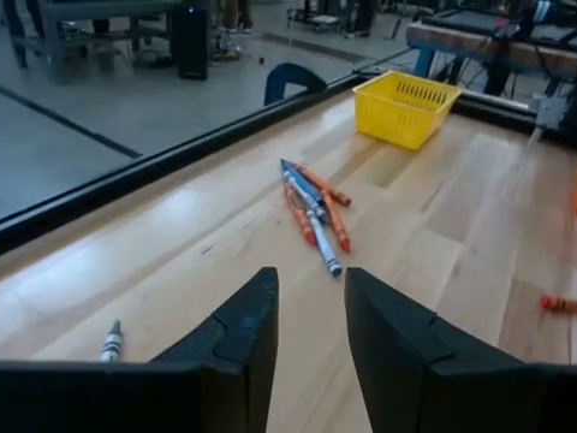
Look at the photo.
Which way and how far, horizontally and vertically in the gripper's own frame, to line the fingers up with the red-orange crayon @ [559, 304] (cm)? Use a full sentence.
In the gripper's own frame, pointing the fingers straight at the red-orange crayon @ [559, 304] calls for a shift of 19.9 centimetres to the right and 10.4 centimetres down.

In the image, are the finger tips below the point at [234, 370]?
No.

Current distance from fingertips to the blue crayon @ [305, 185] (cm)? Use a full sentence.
Measured at the fingertips, my distance to the blue crayon @ [305, 185] is 28.7 centimetres.

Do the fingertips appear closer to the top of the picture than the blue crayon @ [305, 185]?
No.

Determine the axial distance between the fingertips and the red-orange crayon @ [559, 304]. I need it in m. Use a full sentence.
In the gripper's forward direction, the gap from the tips to the red-orange crayon @ [559, 304] measures 0.155 metres.

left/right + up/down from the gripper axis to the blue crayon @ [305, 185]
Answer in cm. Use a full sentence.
The alignment correction needed for the blue crayon @ [305, 185] in gripper coordinates is 1.4 centimetres to the right and 4.6 centimetres down.

